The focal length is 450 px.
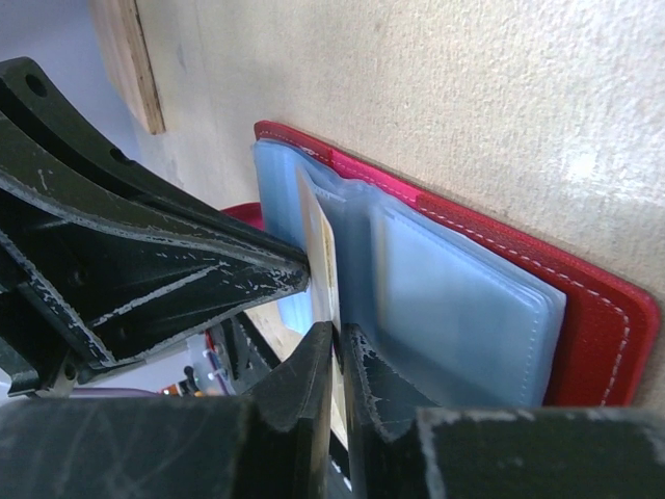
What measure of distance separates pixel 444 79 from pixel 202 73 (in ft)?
0.63

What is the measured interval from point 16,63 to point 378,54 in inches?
4.44

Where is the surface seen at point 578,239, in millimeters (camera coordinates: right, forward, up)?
(45, 81, 2)

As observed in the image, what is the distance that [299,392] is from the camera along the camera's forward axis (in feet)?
0.28

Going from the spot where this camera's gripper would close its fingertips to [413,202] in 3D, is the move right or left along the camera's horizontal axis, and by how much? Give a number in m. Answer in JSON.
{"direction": "right", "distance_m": 0.019}

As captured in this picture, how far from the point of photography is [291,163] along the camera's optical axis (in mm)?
165

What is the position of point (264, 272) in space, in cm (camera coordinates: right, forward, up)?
(-2.6, 17.2, -0.9)

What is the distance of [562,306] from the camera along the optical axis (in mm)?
82

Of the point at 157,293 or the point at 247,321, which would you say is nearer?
the point at 157,293

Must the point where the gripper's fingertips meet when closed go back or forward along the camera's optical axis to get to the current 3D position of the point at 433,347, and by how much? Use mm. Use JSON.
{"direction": "back", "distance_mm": 30}

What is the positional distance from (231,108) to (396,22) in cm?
14.0

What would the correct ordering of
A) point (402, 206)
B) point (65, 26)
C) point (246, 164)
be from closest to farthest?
1. point (402, 206)
2. point (246, 164)
3. point (65, 26)

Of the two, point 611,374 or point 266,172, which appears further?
point 266,172

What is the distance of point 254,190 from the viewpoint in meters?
0.24

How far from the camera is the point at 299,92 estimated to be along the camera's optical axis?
158mm

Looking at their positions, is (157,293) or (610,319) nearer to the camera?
(610,319)

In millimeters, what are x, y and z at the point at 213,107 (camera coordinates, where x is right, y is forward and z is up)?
(-66, 253, 79)

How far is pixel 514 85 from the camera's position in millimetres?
83

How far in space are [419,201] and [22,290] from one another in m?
0.13

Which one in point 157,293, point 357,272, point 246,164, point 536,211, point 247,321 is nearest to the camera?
point 536,211

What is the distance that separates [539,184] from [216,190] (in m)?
0.25

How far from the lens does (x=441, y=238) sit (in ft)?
0.35

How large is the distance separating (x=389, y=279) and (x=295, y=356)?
3.8cm

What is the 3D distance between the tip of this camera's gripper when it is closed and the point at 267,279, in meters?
0.04

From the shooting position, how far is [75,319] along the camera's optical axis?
0.15 m

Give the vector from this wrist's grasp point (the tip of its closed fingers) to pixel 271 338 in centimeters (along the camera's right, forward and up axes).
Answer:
(-4.2, 15.5, -3.1)

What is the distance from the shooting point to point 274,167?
0.17 m
